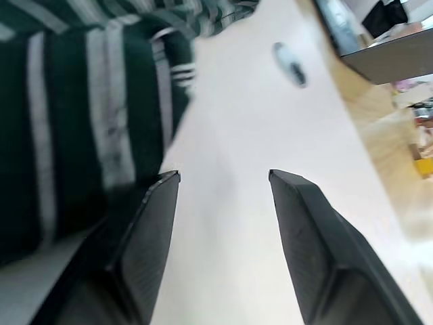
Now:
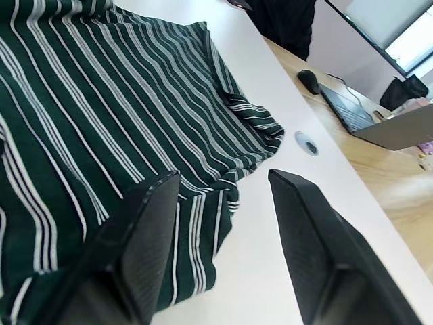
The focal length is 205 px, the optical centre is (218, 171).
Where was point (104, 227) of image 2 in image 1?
on the gripper
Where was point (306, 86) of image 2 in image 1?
out of view
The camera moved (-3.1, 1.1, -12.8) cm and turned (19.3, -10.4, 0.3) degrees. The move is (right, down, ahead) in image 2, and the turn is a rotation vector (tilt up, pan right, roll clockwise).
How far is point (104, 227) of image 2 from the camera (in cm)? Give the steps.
Same point in image 1: it moves with the camera, so can't triangulate
Depth by eye ≈ 6.0 cm
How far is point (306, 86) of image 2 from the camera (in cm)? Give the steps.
Same point in image 1: out of view, so can't triangulate
Depth by eye ≈ 59.0 cm
